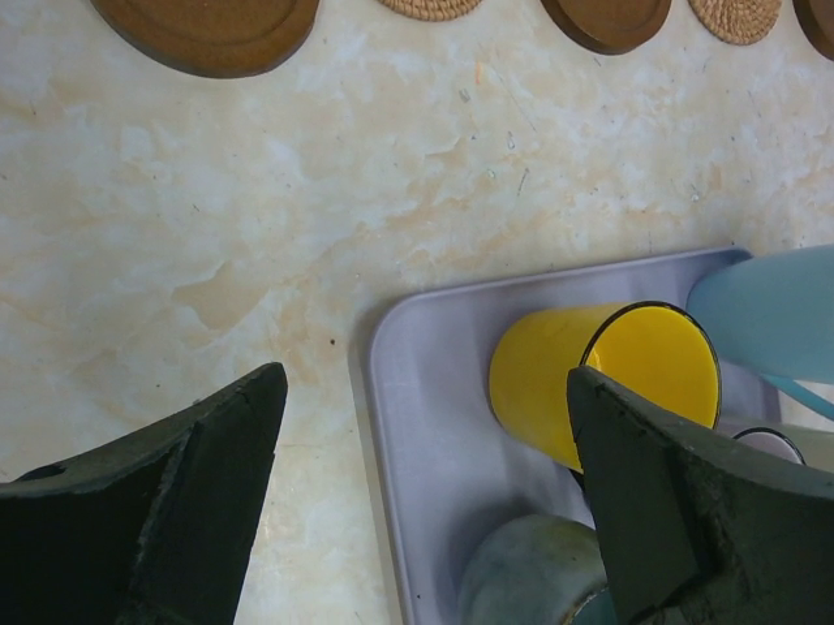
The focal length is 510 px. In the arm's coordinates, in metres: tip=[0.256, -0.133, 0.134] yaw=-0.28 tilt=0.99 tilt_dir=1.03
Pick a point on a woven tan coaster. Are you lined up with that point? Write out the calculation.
Woven tan coaster: pixel (739, 22)
Going straight down, the gripper lands at: (342, 366)
Gap right in the picture ≈ 0.294 m
Gap up in the picture ≈ 0.251 m
Picture right, in the arm's axes = (cos(yaw), sin(yaw)) = (cos(-0.28), sin(-0.28)) = (0.961, -0.276)
Picture up, in the arm's axes = (-sin(yaw), cos(yaw)) = (0.276, 0.961)
Move = gap right · picture right + gap up · picture up = 0.294 · (0.961, -0.276) + 0.251 · (0.276, 0.961) = (0.352, 0.160) m
Target = tip + move = (0.256, -0.133) + (0.352, 0.160) = (0.608, 0.027) m
Distance to move = √(0.352² + 0.160²) = 0.387 m
Lined up (within 0.02 m)? 0.387 ≥ 0.02, so no
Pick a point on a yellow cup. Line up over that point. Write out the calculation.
Yellow cup: pixel (647, 345)
Going straight down, the gripper lands at: (342, 366)
Gap right in the picture ≈ 0.151 m
Gap up in the picture ≈ 0.010 m
Picture right, in the arm's axes = (cos(yaw), sin(yaw)) = (cos(-0.28), sin(-0.28)) = (0.961, -0.276)
Picture up, in the arm's axes = (-sin(yaw), cos(yaw)) = (0.276, 0.961)
Move = gap right · picture right + gap up · picture up = 0.151 · (0.961, -0.276) + 0.010 · (0.276, 0.961) = (0.148, -0.032) m
Target = tip + move = (0.256, -0.133) + (0.148, -0.032) = (0.404, -0.165) m
Distance to move = √(0.148² + (-0.032)²) = 0.151 m
Lined up before moving (within 0.02 m)? 0.151 ≥ 0.02, so no
